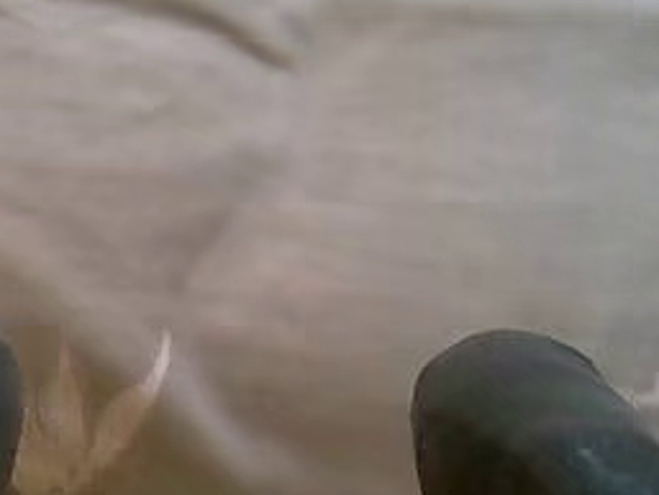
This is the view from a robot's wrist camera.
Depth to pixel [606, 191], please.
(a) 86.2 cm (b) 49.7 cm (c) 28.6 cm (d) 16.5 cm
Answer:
c
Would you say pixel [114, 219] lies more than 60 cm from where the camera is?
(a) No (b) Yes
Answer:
a
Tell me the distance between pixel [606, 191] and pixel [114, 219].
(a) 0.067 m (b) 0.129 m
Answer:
b
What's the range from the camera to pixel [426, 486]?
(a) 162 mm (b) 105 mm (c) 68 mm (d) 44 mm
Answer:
b
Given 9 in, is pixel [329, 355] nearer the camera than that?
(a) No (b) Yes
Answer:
a
